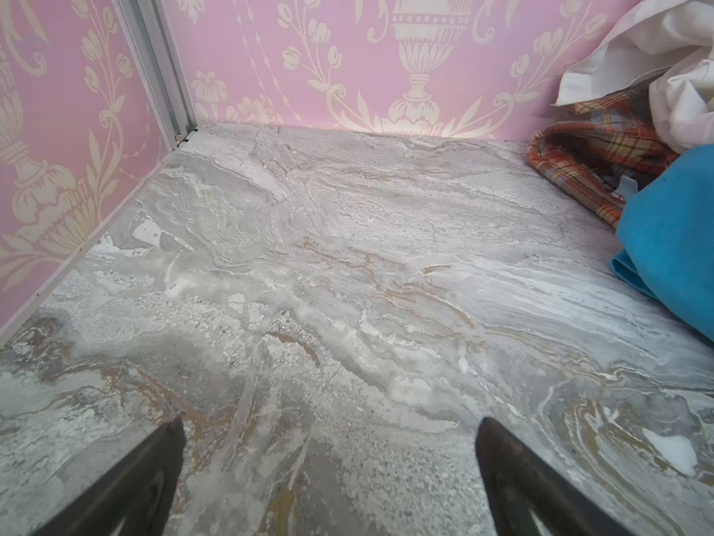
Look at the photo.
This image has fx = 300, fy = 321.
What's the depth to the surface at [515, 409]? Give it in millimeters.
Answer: 173 mm
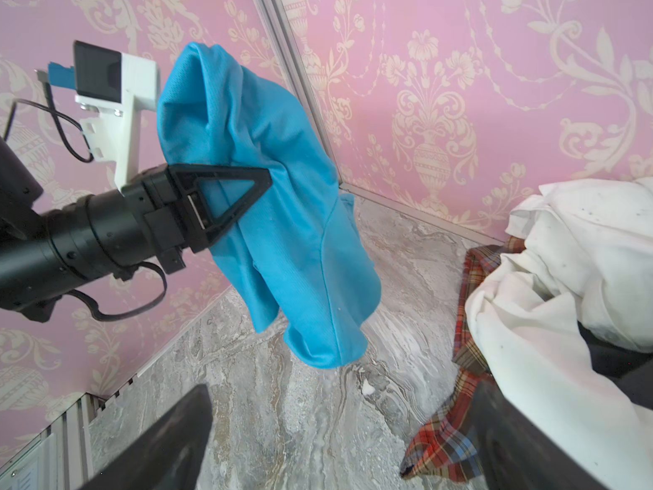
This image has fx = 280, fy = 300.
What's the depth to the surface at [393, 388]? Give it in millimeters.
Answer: 411 mm
